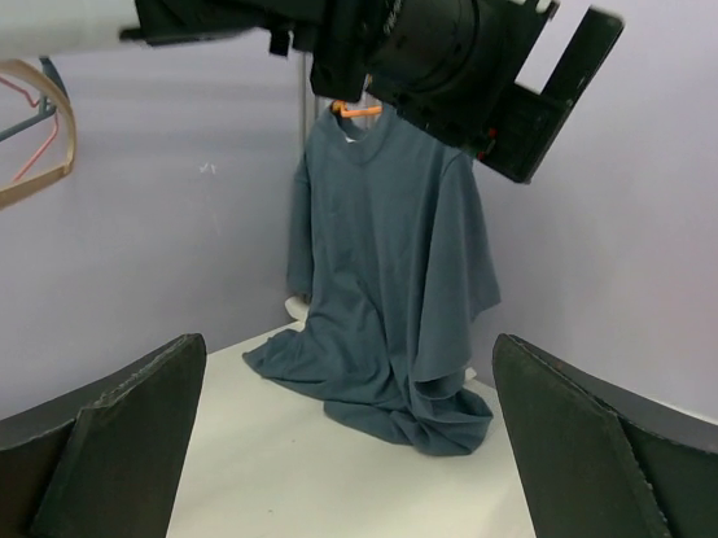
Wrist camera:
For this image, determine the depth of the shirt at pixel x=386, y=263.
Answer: 25.0 inches
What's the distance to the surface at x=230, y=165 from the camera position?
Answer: 30.4 inches
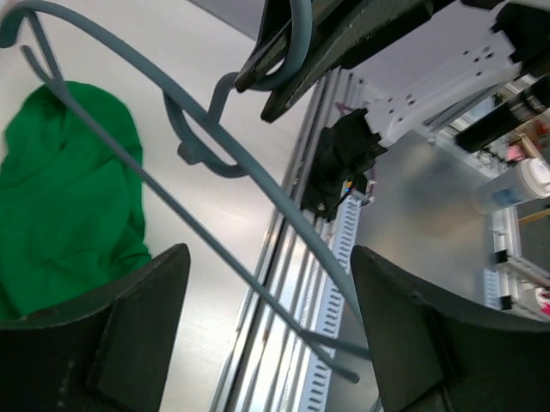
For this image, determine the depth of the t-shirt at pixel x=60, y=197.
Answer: 15.7 inches
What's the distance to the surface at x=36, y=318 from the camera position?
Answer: 2.7 inches
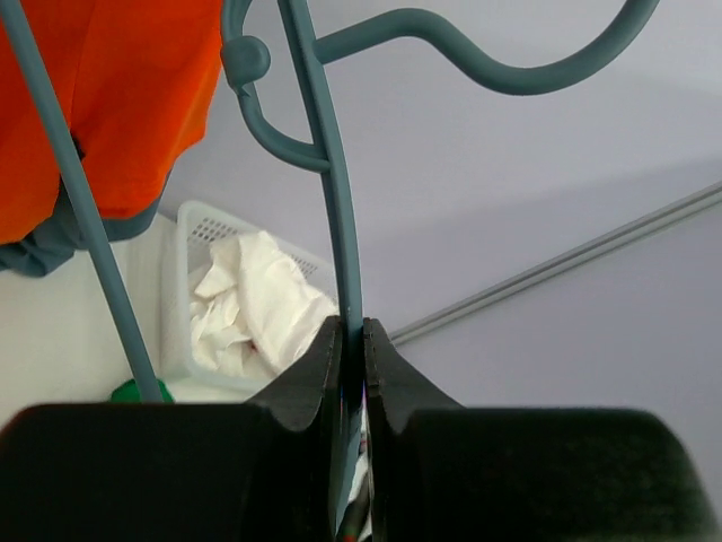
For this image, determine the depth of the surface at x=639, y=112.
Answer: 25.2 inches
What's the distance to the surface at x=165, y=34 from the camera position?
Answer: 11.0 inches
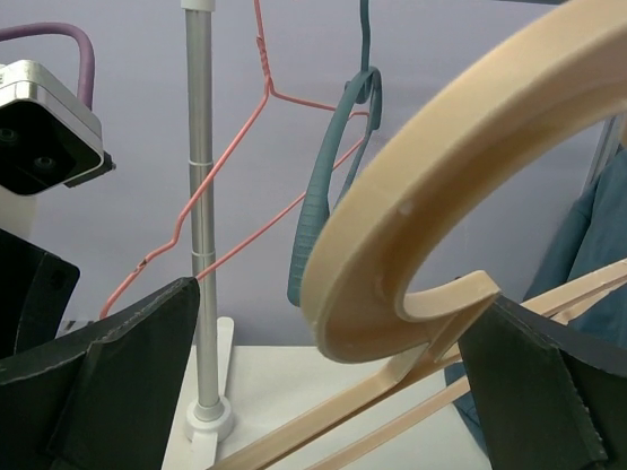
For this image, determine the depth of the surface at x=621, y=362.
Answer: 2.9 inches
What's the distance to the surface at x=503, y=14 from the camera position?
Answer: 20.5 inches
